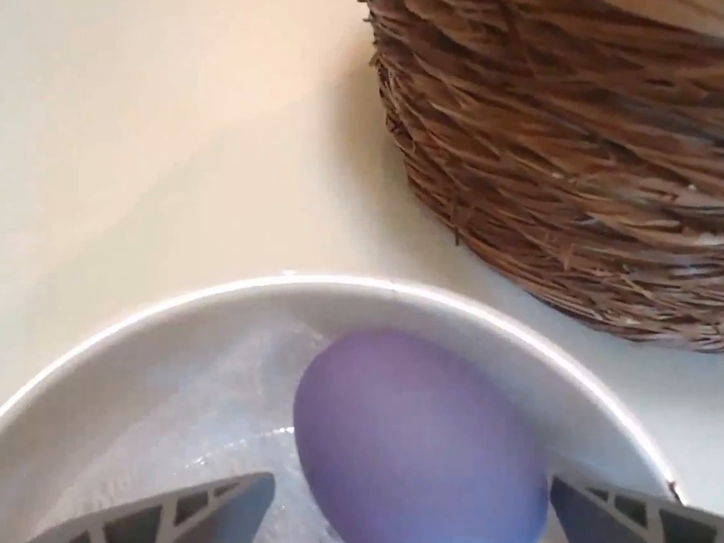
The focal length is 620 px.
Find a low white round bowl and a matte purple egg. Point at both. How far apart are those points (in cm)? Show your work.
Low white round bowl: pixel (93, 355), depth ≈ 10.8 cm
Matte purple egg: pixel (420, 469), depth ≈ 10.8 cm
Difference in the image plane ≈ 6.3 cm
Depth difference = 10.8 - 10.8 = 0.0 cm
Straight-line distance = sqrt(difference in the image plane^2 + depth difference^2) = sqrt(6.3^2 + 0.0^2) = 6.3 cm
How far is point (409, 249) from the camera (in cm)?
19.4
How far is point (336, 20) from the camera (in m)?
0.252
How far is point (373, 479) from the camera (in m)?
0.109
